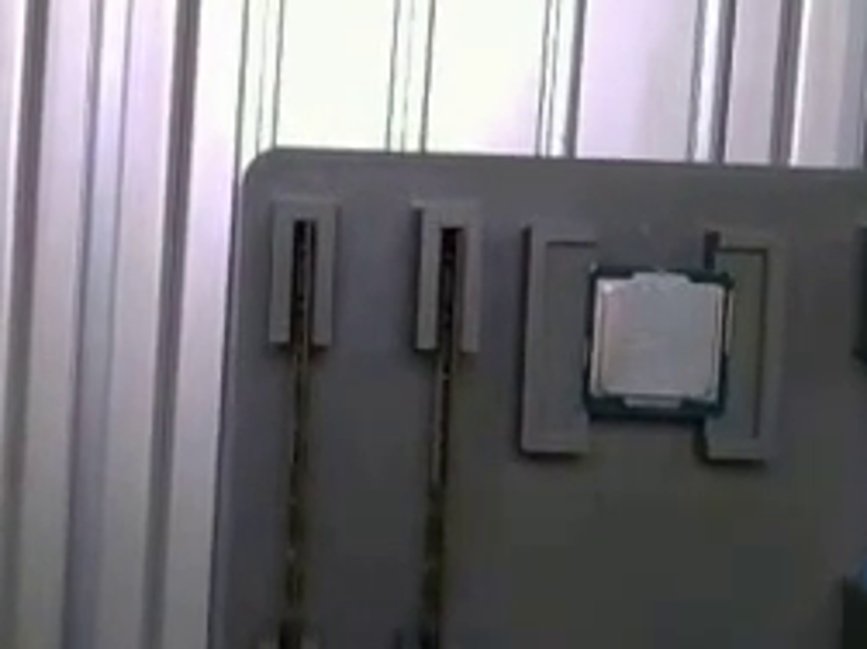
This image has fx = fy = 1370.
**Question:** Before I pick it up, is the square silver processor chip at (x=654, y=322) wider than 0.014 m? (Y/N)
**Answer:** Y

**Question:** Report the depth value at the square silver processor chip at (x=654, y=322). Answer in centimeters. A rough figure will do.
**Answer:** 34 cm

